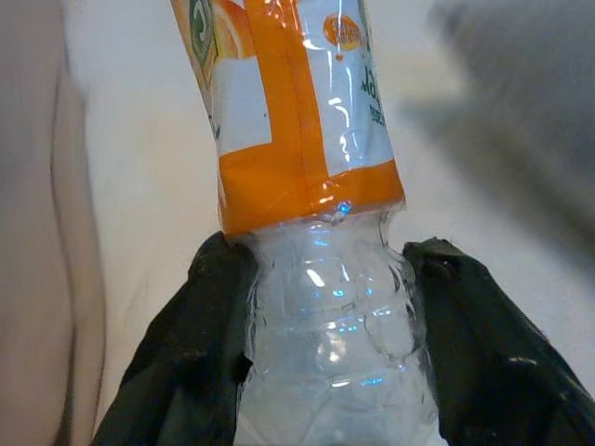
[request] Would you say the point at [70, 43] is behind the point at [512, 386], depth-wise, from the camera's view?
[reply] Yep
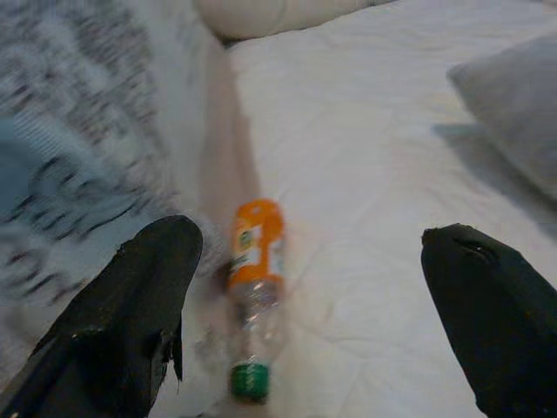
[request] Would you say the point at [466, 257] is behind the point at [206, 367], depth-wise, from the camera's view?
[reply] Nope
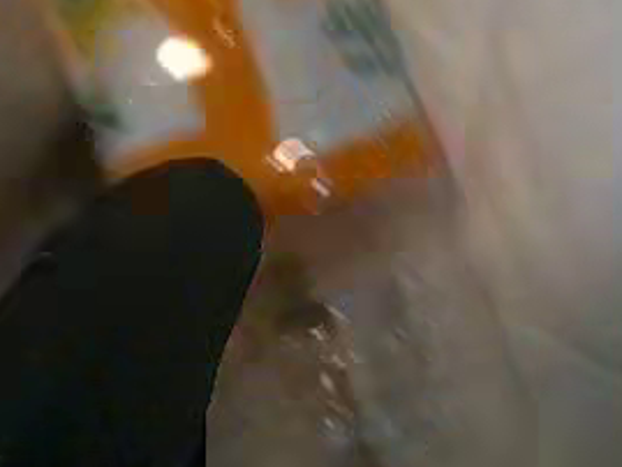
[request] Would you say the point at [479, 206] is behind the point at [79, 334], depth-wise, from the camera's view?
[reply] Yep
